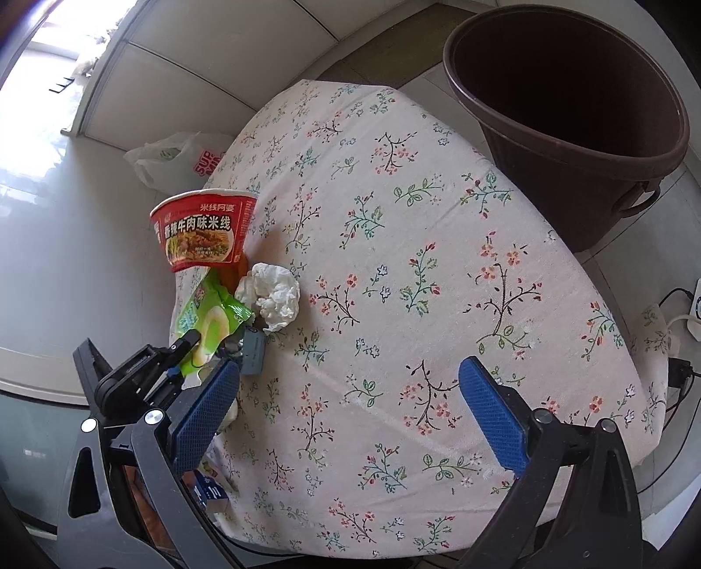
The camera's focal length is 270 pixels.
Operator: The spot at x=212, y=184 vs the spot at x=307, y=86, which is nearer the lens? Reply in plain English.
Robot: That's the spot at x=307, y=86.
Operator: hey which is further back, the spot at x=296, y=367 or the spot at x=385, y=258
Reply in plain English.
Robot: Probably the spot at x=296, y=367.
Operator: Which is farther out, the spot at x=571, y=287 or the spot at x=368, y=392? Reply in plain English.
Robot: The spot at x=368, y=392, I'd say.
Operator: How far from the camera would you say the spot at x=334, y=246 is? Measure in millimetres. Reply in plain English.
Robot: It's 249 mm away.
